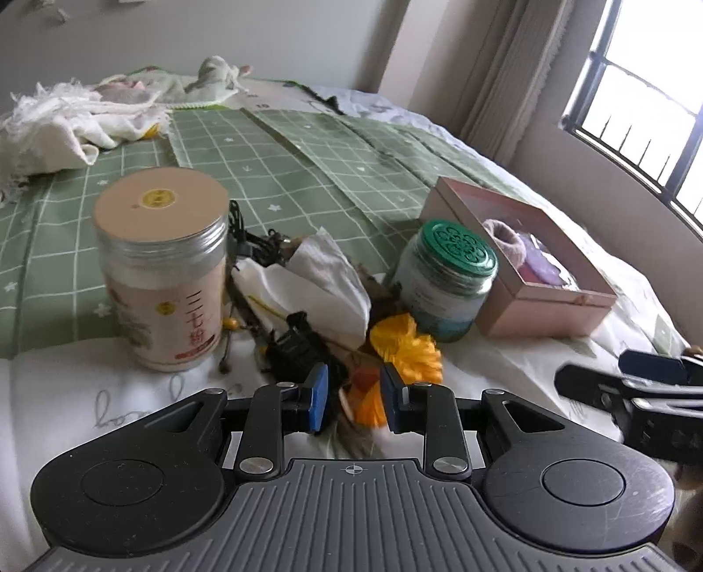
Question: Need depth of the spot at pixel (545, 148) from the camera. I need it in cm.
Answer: 144.1 centimeters

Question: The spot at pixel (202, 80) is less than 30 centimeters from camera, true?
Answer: no

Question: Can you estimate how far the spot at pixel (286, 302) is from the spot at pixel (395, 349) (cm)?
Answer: 7.9 centimeters

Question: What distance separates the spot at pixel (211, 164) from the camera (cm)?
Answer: 36.9 centimeters

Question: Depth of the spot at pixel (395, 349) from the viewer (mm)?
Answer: 194 millimeters

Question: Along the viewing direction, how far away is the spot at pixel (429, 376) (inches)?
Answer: 7.3 inches

